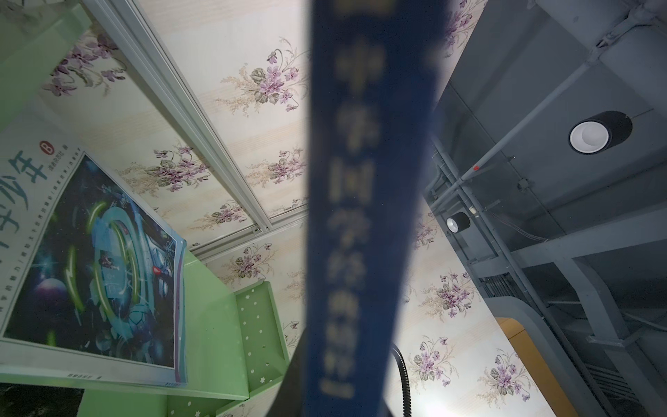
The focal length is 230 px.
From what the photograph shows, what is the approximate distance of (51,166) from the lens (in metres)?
0.189

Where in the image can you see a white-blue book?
(97, 260)

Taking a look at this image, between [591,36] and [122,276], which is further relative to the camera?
[591,36]

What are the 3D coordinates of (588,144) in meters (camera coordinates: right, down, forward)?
(1.363, -0.299, 1.221)

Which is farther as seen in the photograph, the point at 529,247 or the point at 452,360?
the point at 529,247

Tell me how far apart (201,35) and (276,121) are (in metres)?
0.181

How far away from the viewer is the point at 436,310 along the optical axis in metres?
0.718

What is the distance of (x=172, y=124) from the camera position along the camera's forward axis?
37.1 cm

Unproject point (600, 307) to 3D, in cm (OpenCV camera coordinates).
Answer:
(193.8, 67.7, 166.1)

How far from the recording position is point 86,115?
0.306 metres

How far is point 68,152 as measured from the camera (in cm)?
20.6

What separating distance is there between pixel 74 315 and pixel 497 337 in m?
0.918

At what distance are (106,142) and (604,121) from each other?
1.955 meters

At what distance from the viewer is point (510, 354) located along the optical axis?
682 mm

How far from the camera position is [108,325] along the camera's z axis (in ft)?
0.630

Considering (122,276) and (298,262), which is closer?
(122,276)

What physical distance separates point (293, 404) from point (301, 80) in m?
0.432

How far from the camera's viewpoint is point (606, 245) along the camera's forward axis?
1.539m
